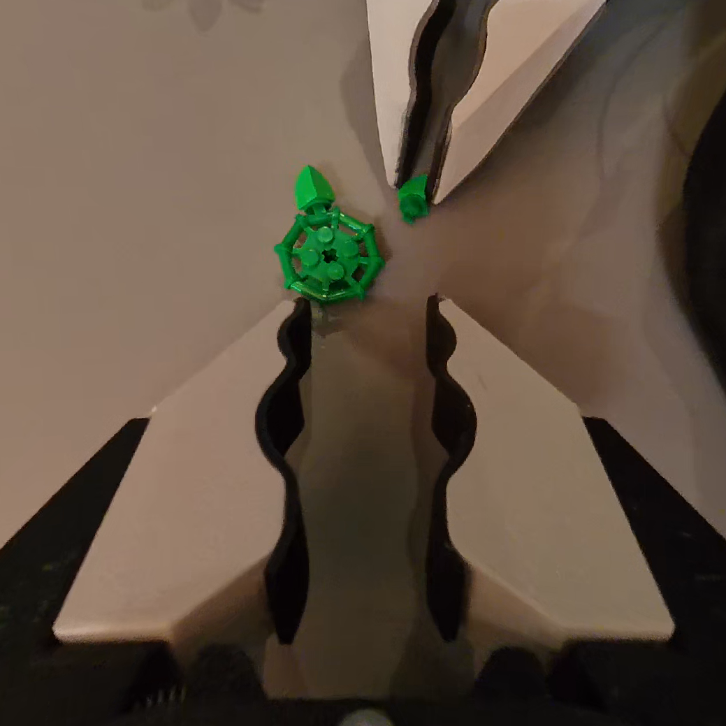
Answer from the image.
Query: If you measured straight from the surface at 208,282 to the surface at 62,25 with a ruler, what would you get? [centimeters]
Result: 10.0
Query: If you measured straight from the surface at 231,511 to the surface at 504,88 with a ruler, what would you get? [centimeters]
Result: 12.5
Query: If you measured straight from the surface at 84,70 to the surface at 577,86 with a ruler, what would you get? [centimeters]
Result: 16.0
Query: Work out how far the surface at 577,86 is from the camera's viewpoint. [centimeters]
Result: 18.9
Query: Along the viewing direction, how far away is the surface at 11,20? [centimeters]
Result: 18.0
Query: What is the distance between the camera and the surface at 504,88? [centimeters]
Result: 14.3
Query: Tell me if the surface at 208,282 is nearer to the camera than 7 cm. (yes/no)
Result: No
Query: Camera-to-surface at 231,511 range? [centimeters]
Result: 7.8
